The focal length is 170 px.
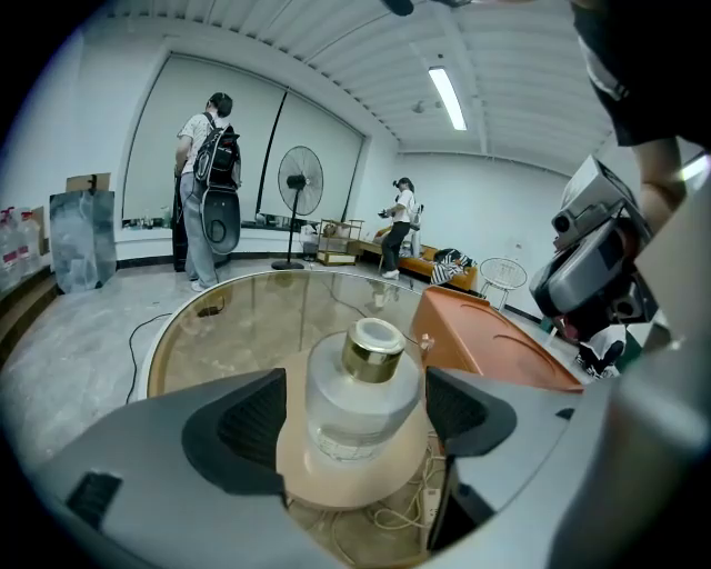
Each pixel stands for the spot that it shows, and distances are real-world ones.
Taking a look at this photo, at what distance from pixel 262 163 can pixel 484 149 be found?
12.405 ft

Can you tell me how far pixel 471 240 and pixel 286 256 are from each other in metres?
3.369

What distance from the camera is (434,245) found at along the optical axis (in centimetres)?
327.9

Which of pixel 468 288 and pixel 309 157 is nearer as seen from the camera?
pixel 309 157

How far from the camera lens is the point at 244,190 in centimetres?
187.7

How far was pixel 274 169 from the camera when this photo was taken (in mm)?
2036

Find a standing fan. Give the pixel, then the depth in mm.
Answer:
[297,179], 1700 mm

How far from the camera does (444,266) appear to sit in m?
2.686

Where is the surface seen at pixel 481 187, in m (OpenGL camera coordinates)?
(2.407, 1.930, -2.542)

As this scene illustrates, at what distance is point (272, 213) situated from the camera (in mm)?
2287

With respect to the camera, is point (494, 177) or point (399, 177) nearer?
point (494, 177)

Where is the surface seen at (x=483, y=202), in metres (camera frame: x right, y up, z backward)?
(2.418, 1.606, -2.576)

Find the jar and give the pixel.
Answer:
(361,389)

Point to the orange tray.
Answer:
[489, 345]

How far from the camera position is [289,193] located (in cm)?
172.0

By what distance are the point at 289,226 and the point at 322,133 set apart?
175.5 centimetres

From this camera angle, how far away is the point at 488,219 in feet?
8.470

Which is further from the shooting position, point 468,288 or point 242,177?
point 468,288

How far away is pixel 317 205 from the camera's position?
6.821 feet

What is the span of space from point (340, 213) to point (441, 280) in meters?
2.358
